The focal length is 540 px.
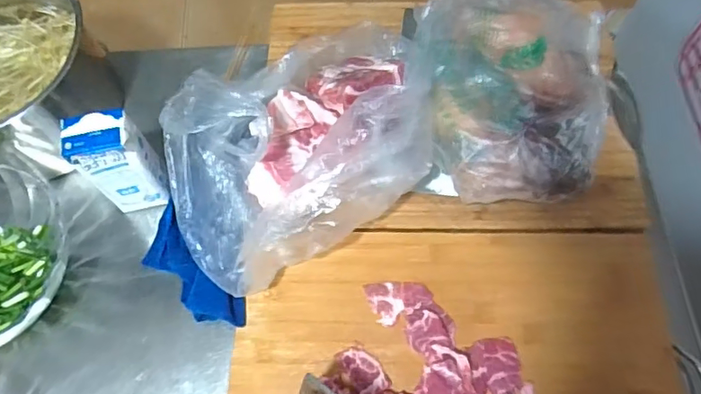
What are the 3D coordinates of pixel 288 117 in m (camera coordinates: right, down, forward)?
(-0.062, -0.079, 0.534)

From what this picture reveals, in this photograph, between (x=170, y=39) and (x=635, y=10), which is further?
(x=170, y=39)

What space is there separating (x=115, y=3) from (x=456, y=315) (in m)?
2.032

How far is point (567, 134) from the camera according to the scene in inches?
19.92

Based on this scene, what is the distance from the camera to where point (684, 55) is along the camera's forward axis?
1.330m

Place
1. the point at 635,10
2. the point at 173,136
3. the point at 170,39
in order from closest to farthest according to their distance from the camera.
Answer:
1. the point at 173,136
2. the point at 635,10
3. the point at 170,39

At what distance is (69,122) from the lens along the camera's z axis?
19.16 inches

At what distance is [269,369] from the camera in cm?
48.6

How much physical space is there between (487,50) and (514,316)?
9.78 inches

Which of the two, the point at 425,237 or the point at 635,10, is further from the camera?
the point at 635,10

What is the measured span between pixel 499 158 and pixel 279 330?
257mm

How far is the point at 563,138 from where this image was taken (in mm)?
503

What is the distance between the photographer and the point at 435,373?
18.36 inches

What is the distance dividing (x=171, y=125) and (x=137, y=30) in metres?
1.798

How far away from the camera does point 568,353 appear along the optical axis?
18.96 inches

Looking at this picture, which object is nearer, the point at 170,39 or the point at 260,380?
the point at 260,380

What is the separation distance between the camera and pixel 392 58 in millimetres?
556

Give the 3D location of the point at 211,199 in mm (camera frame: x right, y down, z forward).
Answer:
(-134, 2, 520)

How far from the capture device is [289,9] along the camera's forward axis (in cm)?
69.3

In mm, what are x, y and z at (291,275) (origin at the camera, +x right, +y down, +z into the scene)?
(-58, 77, 529)

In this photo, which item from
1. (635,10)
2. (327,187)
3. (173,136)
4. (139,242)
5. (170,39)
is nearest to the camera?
(327,187)

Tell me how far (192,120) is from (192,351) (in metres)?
0.221

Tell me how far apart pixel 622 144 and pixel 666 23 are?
3.538 feet
